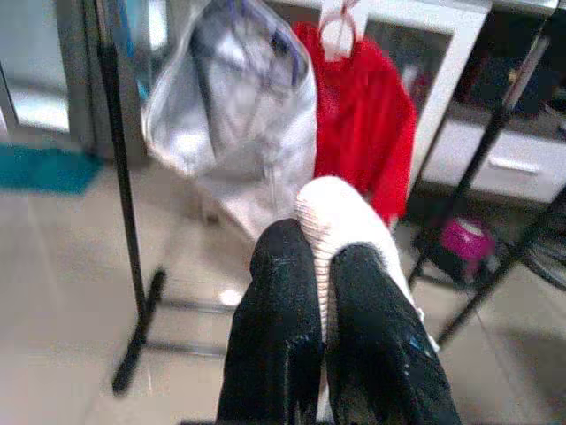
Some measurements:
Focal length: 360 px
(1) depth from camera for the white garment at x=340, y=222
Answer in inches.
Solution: 3.1
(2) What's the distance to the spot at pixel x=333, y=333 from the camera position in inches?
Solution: 2.9
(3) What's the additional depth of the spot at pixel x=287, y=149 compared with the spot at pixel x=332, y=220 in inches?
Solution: 18.0
